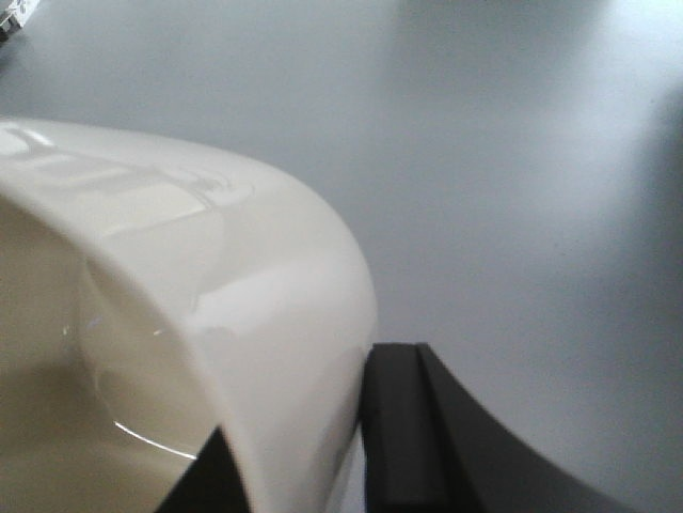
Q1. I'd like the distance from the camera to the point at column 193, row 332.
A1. It's 90 mm away.

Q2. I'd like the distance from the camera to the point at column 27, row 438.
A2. It's 163 mm away.

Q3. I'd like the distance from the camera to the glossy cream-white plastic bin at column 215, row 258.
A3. It's 103 mm away.

